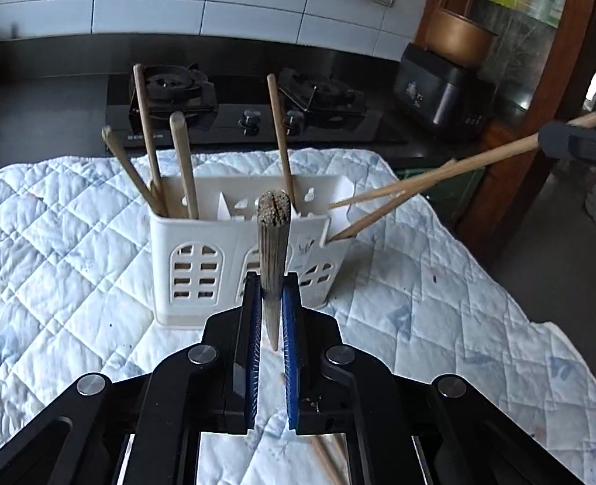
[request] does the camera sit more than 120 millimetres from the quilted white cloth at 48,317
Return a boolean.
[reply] True
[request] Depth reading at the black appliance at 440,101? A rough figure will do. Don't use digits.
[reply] Nine hundred forty-two millimetres
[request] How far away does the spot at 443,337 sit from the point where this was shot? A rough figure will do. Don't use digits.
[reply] Four hundred twenty-four millimetres
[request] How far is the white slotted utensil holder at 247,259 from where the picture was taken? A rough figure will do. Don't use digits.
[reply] Three hundred five millimetres
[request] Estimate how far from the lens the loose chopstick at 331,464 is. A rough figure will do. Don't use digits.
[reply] Two hundred seventy-eight millimetres
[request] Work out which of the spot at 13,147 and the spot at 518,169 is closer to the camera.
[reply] The spot at 13,147
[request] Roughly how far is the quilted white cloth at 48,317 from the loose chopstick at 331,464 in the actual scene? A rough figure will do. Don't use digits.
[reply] Three hundred eleven millimetres
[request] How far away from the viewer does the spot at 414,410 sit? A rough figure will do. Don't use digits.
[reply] Seventy-five millimetres
